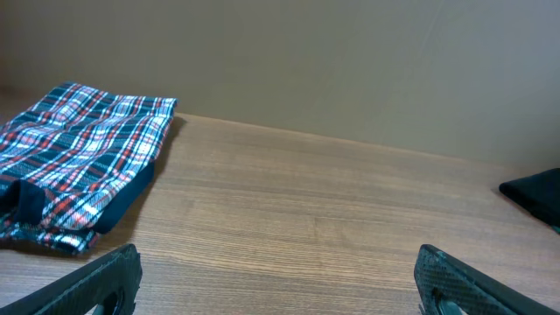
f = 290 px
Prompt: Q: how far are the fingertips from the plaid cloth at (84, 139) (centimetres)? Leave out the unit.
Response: 42.5

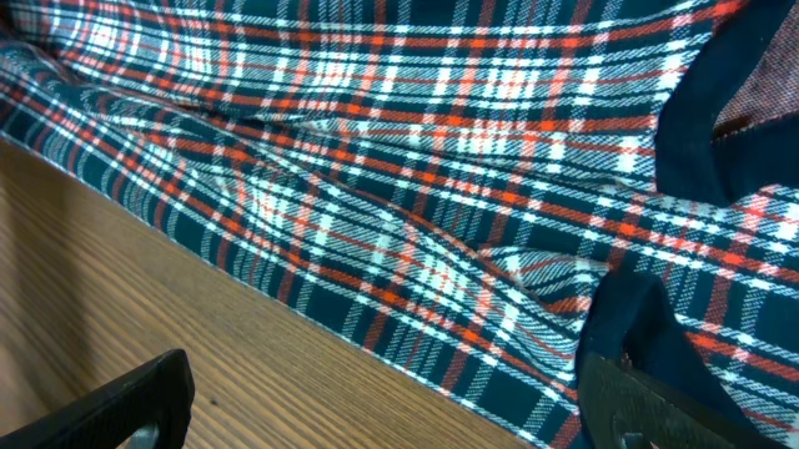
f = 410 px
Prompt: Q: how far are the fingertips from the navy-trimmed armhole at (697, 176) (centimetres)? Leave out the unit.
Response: 12.1

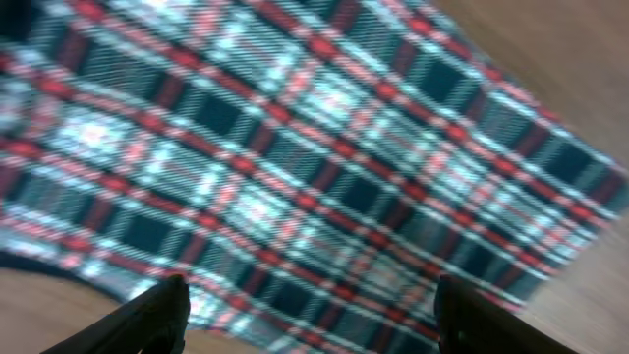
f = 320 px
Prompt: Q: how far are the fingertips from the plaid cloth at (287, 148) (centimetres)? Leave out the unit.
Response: 8.6

